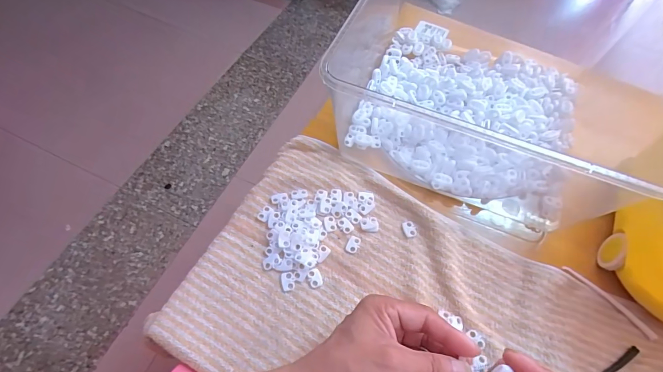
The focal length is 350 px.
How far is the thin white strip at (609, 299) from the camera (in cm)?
35.4
